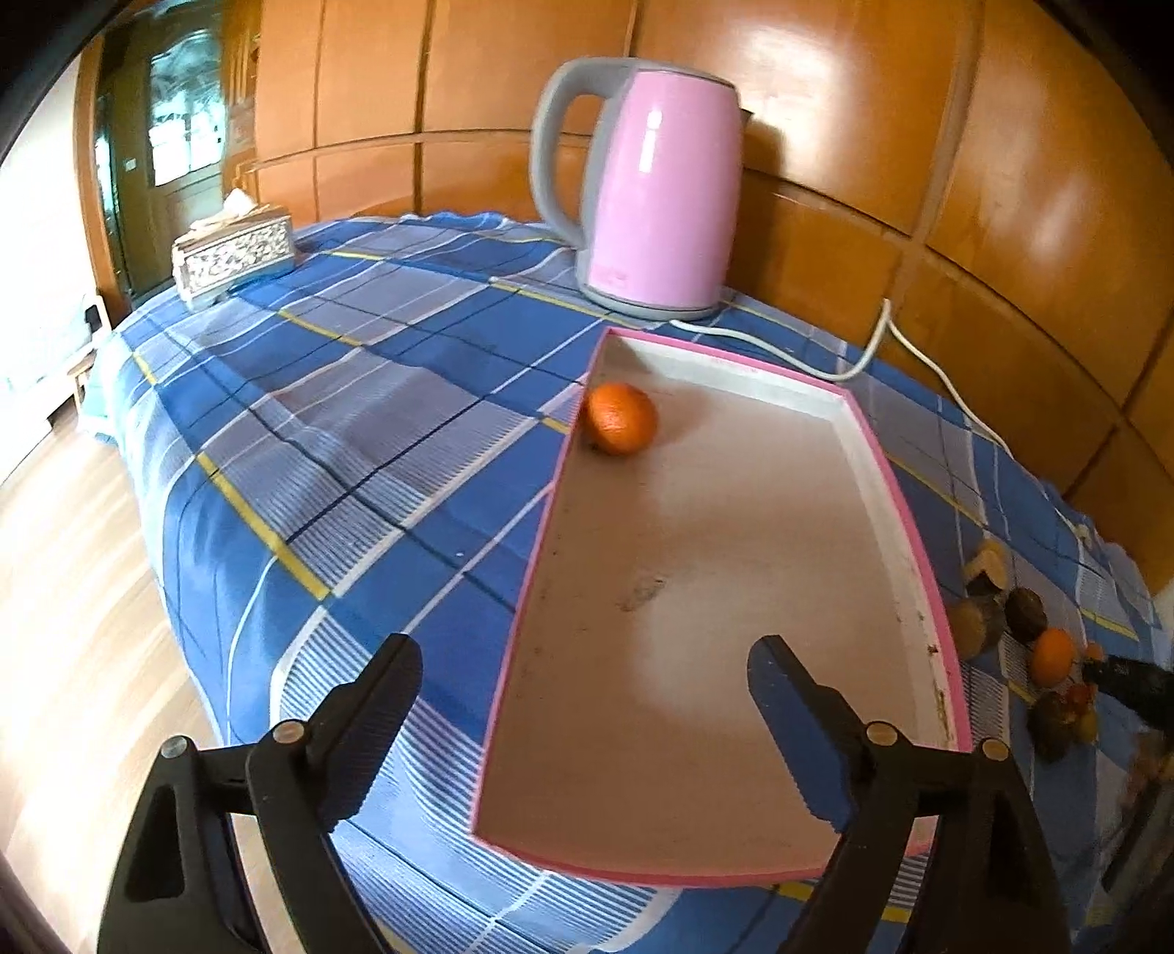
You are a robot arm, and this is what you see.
* **the small orange fruit at 621,415 width across:** 36 mm
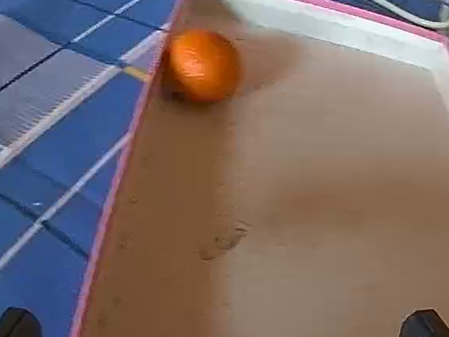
* **the orange fruit at 203,60 width across:** 35 mm
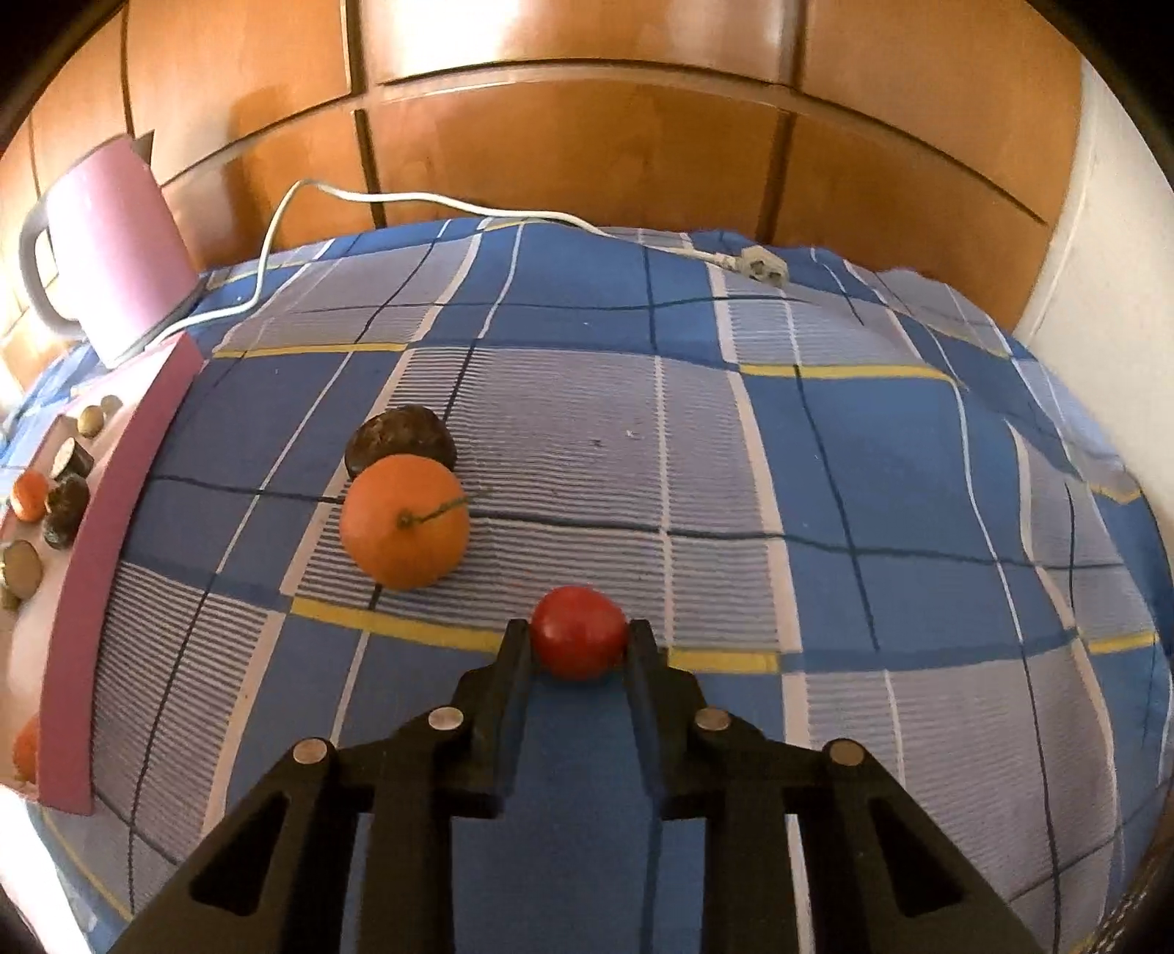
* **the red tomato at 577,627 width across:** 25 mm
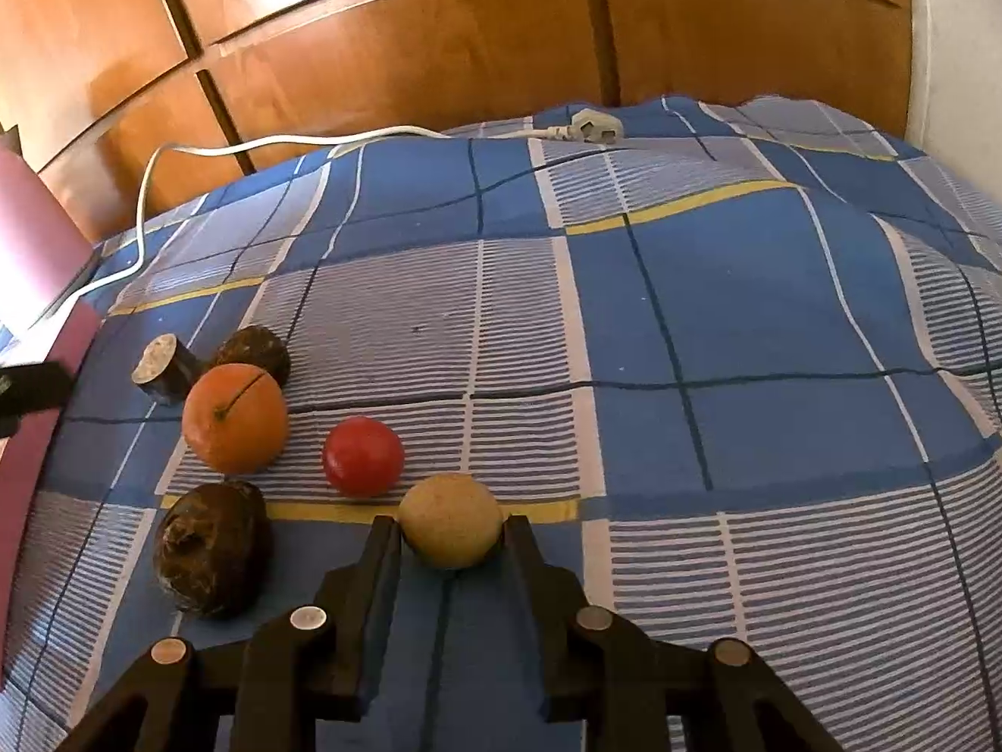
* **the tan round fruit at 449,517 width across:** 26 mm
